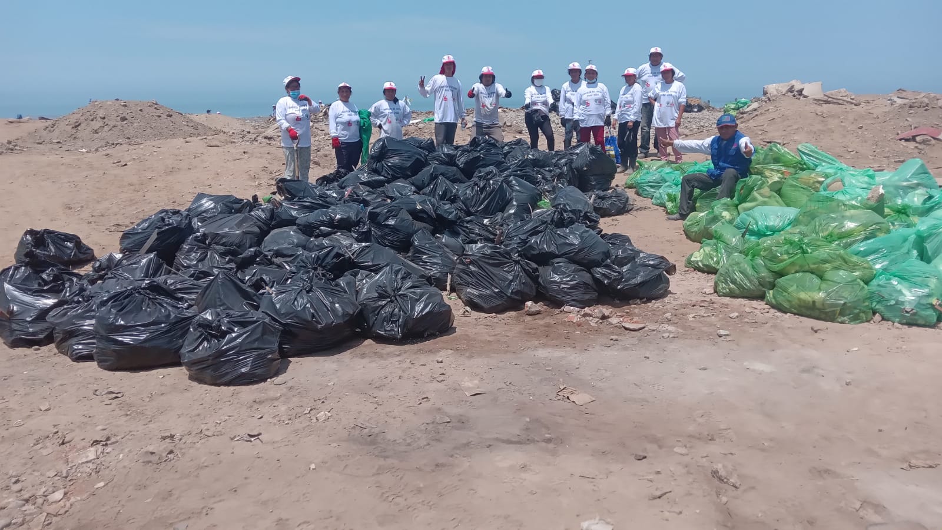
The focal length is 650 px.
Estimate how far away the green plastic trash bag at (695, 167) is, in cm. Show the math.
Opposite edges: (679, 168), (712, 166)
Actual span ≈ 38.2 cm
Apparent span = √((712 − 679)² + (168 − 166)²) = 33 px
Depth = focal length × actual span / apparent span = 650 × 38.2 / 33 = 752.4 cm
